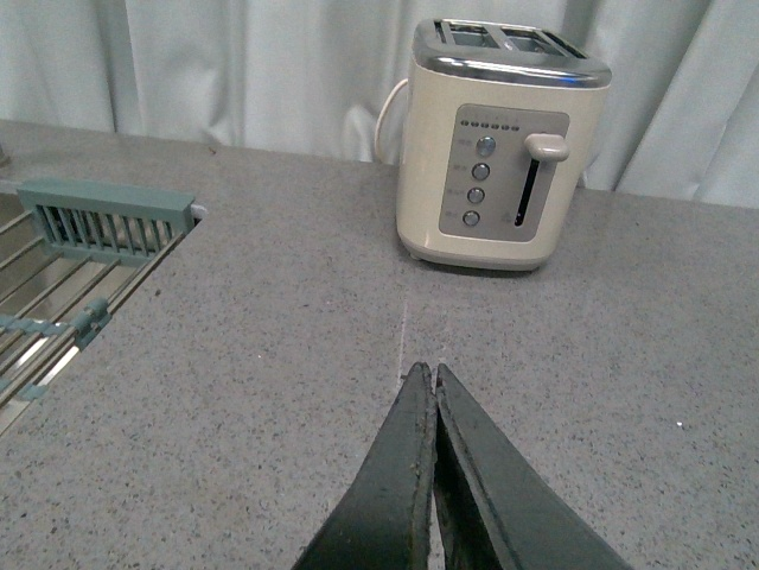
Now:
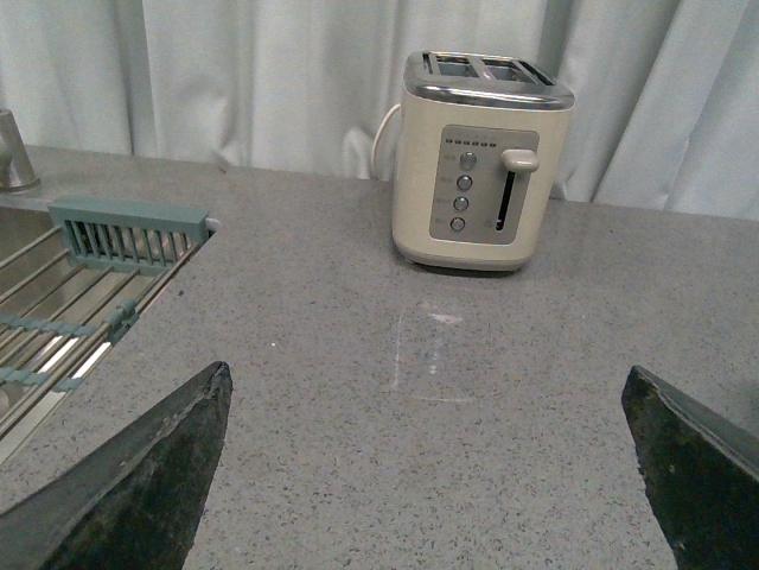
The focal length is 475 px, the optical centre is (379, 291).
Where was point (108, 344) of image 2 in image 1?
[77, 349]
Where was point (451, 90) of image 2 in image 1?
[467, 63]
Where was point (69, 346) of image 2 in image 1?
[37, 347]
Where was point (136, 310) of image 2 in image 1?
[109, 311]
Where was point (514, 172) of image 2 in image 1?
[538, 161]
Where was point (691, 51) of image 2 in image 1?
[739, 21]
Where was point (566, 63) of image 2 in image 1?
[594, 35]
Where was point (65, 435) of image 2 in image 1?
[9, 470]
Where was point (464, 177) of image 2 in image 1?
[480, 165]
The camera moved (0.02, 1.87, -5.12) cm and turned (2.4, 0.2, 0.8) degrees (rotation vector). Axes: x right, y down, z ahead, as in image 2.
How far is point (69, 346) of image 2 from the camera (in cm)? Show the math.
Match in image 1: (37, 347)
Lens distortion: small
Corrected for the turn = (37, 347) rotated by (-2.4, -0.2, -0.8) degrees = (33, 372)
Shift in x = 33 − 69 = -36 px
Pixels from centre = 33 − 379 = -346 px
Depth = (focal length × move right − pixels from centre × move ahead) / shift = (475 × 0.02 − (-346) × (-5.12)) / (-36) = (9.5 − 1771.52) / (-36) = -1762.02 / (-36) = 48.9 cm
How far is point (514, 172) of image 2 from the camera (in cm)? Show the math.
Match in image 1: (538, 161)
Lens distortion: small
Corrected for the turn = (538, 161) rotated by (-2.4, -0.2, -0.8) degrees = (533, 180)
Shift in x = 533 − 514 = 19 px
Pixels from centre = 533 − 379 = 154 px
Depth = (focal length × move right − pixels from centre × move ahead) / shift = (475 × 0.02 − 154 × (-5.12)) / 19 = (9.5 − (-788.48)) / 19 = 797.98 / 19 = 42.0 cm
